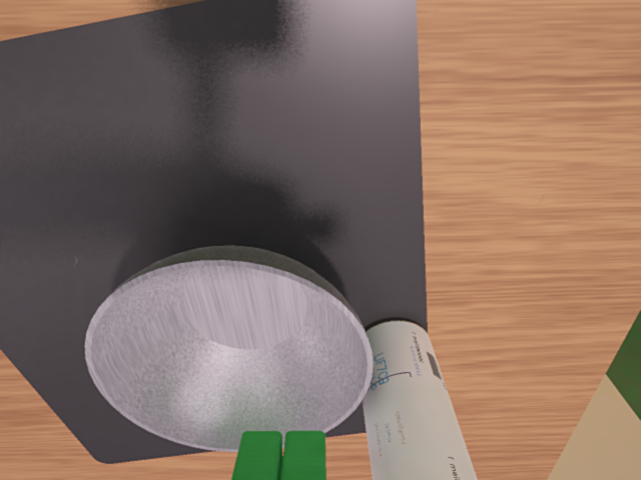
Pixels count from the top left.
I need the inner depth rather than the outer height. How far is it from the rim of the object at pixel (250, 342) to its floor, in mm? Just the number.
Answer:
54
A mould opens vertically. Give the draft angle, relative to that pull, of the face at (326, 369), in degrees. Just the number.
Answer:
34
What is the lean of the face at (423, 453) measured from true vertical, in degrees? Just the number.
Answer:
0
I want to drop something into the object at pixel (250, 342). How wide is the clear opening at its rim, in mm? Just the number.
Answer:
147
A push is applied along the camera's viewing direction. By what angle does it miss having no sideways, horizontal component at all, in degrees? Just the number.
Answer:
33
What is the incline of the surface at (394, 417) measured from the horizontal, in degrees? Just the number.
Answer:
90
